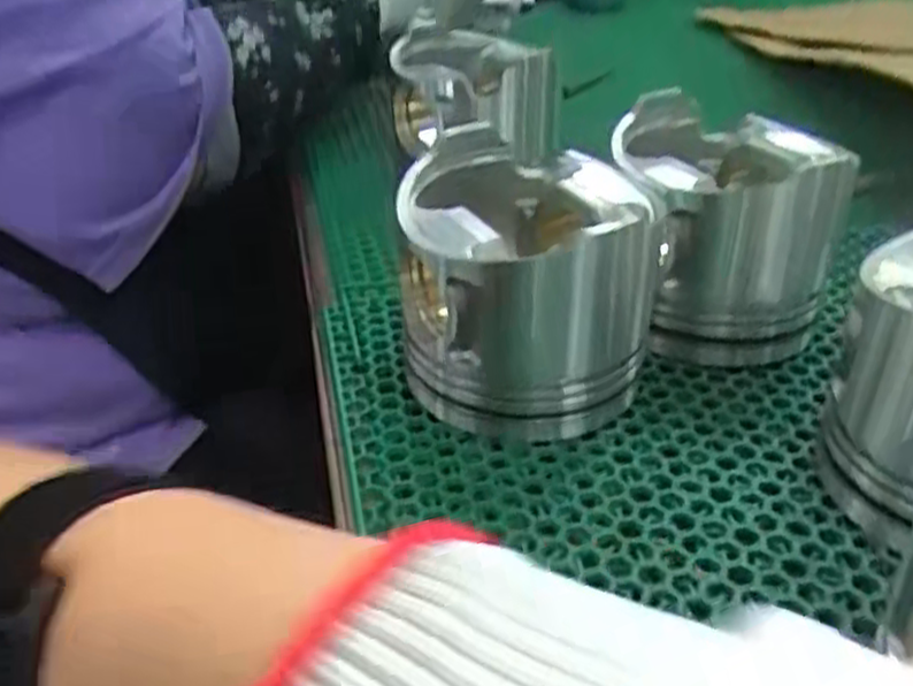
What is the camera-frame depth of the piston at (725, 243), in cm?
44.8
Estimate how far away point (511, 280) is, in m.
0.36
